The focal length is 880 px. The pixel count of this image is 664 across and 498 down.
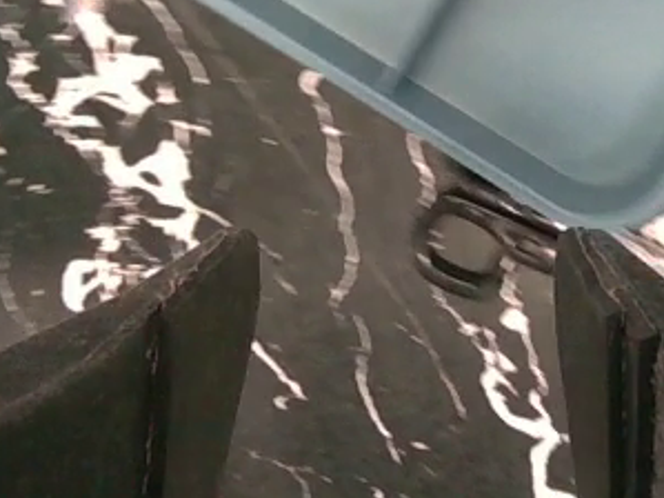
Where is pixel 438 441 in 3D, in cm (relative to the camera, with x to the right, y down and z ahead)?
(3.6, 6.3, 29.7)

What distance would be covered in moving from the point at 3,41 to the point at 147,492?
9.16 inches

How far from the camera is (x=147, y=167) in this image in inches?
11.55

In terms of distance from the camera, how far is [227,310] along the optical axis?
131 mm

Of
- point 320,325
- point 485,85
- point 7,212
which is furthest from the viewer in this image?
point 7,212

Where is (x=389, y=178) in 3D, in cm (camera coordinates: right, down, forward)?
(1.8, -2.2, 26.9)

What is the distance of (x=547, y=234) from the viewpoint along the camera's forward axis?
258 millimetres

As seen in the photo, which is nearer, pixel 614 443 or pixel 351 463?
pixel 614 443

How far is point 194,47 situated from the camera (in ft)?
0.90

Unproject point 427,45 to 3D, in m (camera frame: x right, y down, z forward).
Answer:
(0.027, -0.058, 0.244)

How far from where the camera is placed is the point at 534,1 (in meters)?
0.23

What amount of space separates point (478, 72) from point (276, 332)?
113 mm

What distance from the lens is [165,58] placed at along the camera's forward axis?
0.28 meters

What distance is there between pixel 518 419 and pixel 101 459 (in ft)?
0.72

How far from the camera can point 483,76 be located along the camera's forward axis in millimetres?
243

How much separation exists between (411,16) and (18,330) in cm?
18.5

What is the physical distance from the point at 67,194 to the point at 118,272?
3.1cm

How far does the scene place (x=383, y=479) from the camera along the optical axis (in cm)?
30.9

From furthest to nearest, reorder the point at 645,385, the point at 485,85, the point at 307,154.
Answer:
the point at 307,154 > the point at 485,85 > the point at 645,385

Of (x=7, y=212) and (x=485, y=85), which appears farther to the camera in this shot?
(x=7, y=212)

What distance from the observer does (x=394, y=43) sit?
24.7 cm

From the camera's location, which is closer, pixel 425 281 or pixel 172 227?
pixel 425 281

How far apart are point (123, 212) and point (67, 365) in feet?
0.71
